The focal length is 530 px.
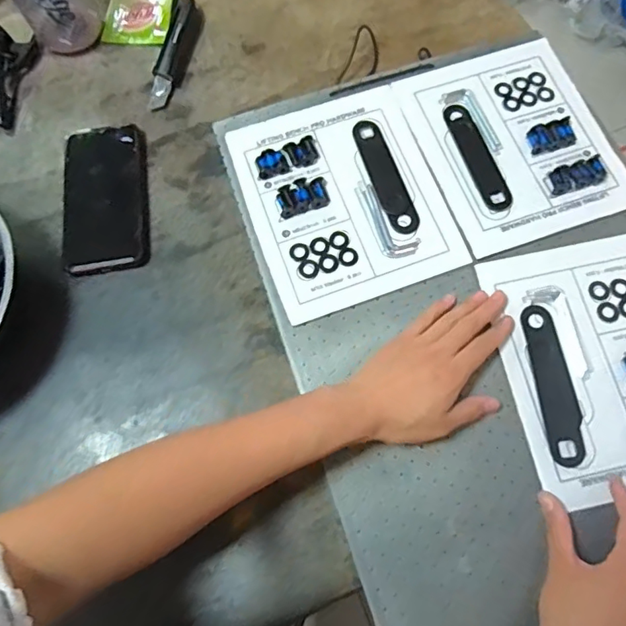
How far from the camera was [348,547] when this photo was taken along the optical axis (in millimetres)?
442

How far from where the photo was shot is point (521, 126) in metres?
0.544

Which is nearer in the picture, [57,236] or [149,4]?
[57,236]

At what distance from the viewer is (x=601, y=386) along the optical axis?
17.99 inches

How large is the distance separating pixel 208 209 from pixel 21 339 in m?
0.213

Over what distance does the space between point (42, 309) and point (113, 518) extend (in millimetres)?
269

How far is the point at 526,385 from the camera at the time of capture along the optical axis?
46.5 centimetres

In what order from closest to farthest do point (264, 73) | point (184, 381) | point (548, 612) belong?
point (548, 612), point (184, 381), point (264, 73)

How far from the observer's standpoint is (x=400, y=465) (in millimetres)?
454

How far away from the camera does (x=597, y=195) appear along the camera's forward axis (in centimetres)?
51.6

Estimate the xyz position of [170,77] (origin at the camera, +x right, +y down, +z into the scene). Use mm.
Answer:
(-162, -270, 601)

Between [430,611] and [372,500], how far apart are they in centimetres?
9.1

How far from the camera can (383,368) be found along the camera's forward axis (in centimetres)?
43.5

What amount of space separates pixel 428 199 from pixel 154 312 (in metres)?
0.290

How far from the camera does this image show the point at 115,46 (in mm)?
629

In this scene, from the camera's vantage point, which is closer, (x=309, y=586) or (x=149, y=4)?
(x=309, y=586)

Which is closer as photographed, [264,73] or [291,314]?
[291,314]

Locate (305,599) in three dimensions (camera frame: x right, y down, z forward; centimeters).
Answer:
(-0.5, 22.6, 43.8)

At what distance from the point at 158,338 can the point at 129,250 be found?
0.320 ft

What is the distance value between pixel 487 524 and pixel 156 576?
0.874 feet

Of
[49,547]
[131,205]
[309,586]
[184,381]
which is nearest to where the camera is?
[49,547]

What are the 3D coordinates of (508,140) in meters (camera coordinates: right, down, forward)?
(0.208, -0.183, 0.539)

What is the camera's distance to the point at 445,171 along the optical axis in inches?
20.94
